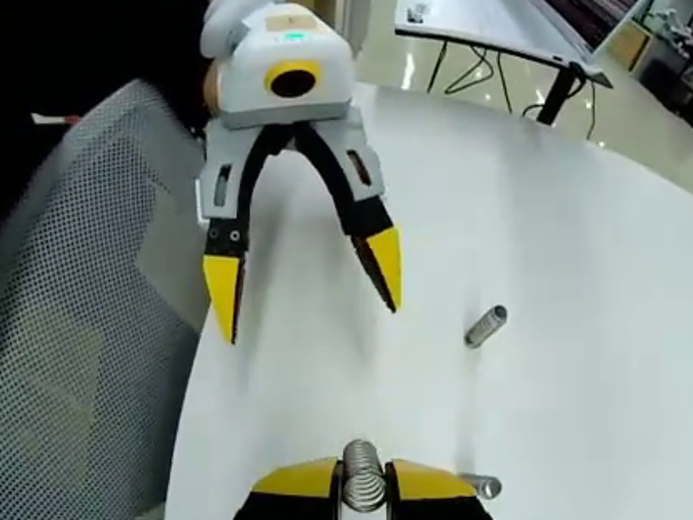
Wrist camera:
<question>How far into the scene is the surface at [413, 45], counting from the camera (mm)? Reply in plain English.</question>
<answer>2355 mm or so.</answer>
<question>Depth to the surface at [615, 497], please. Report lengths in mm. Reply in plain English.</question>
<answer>About 196 mm from the camera.</answer>
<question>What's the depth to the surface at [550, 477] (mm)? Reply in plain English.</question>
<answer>I'd estimate 214 mm.</answer>
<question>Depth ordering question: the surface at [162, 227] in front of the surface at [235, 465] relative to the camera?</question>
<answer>no</answer>
